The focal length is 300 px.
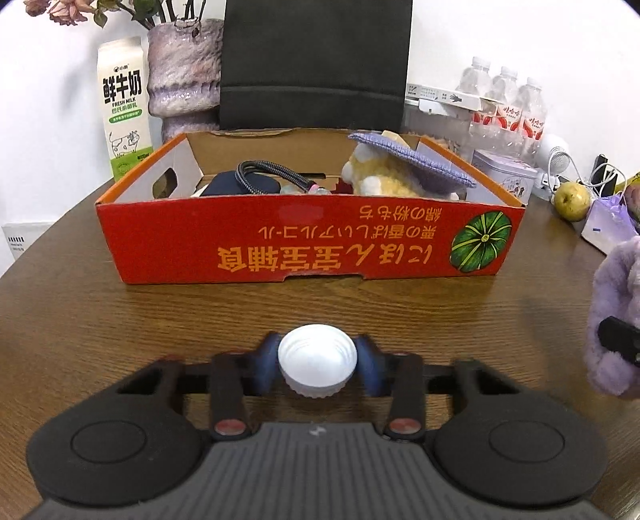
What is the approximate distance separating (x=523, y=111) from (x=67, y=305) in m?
0.69

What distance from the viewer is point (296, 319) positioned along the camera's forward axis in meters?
0.19

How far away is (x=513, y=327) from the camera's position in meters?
0.19

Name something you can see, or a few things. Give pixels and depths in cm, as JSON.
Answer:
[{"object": "milk carton", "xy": [124, 104], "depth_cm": 31.0}, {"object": "white bottle cap", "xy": [317, 362], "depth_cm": 13.5}, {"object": "red cardboard box", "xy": [312, 248], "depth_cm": 19.8}]

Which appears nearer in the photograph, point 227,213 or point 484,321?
point 227,213

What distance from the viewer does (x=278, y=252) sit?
0.645ft

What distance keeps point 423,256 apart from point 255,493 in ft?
0.66

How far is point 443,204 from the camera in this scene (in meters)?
0.18

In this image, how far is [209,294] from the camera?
0.20 metres

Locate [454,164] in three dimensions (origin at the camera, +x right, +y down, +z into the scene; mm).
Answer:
(154, -116, 300)

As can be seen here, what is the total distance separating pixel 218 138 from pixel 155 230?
226 millimetres

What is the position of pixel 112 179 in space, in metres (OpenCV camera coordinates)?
(-0.350, -0.149, 0.405)

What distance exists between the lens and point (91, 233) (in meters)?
0.26

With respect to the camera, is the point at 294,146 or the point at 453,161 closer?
the point at 453,161

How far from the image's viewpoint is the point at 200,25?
28.1 centimetres

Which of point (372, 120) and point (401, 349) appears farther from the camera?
point (372, 120)

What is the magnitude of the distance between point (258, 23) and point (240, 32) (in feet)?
0.09

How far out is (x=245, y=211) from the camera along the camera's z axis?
17.4 cm
